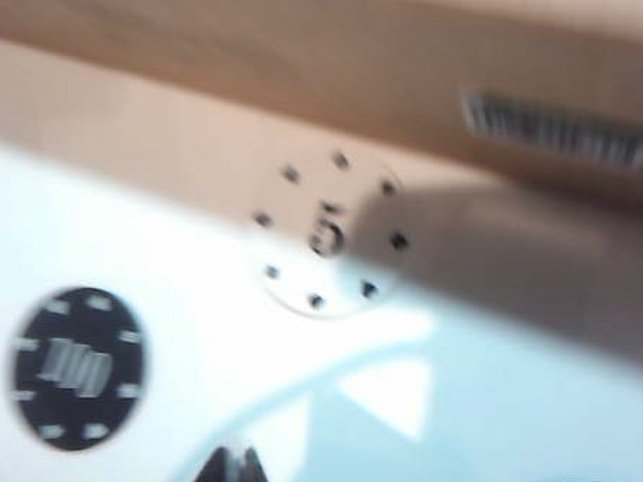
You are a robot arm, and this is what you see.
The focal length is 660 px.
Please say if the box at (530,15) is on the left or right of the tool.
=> Right.
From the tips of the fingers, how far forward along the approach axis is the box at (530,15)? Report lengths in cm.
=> 1.4 cm.
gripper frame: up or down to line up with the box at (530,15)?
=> Up.
